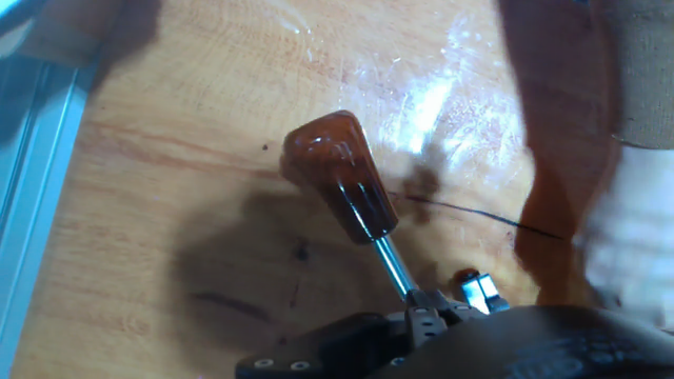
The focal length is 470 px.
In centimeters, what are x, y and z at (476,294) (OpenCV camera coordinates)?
(9.9, 7.6, 35.5)

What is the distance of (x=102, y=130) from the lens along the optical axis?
1.199 feet

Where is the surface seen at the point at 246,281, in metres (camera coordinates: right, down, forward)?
(-0.076, 0.071, 0.374)

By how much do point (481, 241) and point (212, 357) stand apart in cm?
23.1

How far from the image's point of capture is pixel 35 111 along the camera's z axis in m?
0.367

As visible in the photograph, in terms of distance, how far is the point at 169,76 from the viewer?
0.360 m

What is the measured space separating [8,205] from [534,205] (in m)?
0.408

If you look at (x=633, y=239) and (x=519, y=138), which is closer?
(x=633, y=239)

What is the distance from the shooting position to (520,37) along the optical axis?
1.144ft

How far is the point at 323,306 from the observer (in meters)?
0.374

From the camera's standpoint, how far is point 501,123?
0.355m

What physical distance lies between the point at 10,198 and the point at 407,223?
0.311 m

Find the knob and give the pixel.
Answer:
(336, 167)

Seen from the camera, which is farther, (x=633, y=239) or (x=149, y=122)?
(x=149, y=122)

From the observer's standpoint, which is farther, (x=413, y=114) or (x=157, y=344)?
(x=157, y=344)

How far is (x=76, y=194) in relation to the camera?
0.371 meters

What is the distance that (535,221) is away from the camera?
14.26 inches

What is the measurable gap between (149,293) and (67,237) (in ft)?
0.251
